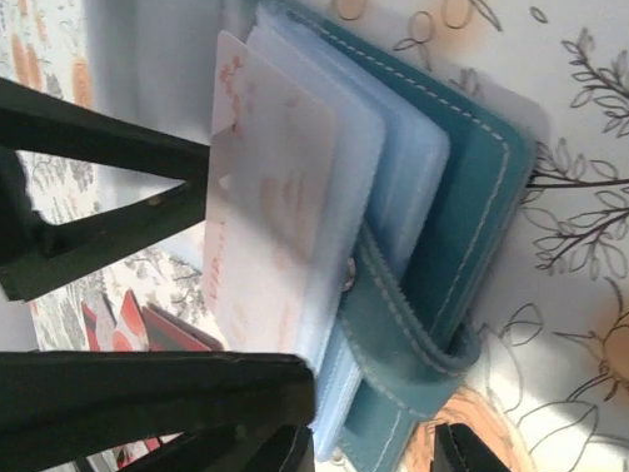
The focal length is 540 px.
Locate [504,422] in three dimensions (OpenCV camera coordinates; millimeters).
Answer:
(39, 38, 104)

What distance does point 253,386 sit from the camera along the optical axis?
0.088m

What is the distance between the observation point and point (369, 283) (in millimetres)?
104

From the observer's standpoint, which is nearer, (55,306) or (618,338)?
(618,338)

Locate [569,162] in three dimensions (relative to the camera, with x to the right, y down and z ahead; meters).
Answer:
(0.041, -0.012, 0.083)

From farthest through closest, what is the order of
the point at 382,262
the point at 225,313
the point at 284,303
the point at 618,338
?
the point at 225,313 > the point at 284,303 > the point at 382,262 > the point at 618,338

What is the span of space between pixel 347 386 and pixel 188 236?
11.1 centimetres

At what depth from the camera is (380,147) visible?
0.096 meters

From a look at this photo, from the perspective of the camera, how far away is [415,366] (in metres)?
0.099

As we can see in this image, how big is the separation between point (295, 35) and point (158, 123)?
0.305 ft

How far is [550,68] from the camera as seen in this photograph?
8.3cm

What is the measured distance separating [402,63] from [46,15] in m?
0.279

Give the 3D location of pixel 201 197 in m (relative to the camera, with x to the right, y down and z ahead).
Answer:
(-0.032, -0.011, 0.163)

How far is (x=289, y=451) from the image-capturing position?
8.1cm

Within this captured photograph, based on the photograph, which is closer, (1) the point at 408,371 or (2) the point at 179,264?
(1) the point at 408,371

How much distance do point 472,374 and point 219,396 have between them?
5.3 centimetres

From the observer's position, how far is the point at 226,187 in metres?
0.144

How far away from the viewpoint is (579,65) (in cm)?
7.9

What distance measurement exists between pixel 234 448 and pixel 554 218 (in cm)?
6.9

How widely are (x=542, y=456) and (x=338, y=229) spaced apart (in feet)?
0.194

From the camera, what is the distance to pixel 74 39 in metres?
0.284

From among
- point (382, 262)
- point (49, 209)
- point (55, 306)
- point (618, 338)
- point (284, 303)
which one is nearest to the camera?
point (618, 338)

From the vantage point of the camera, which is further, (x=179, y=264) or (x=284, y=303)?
(x=179, y=264)
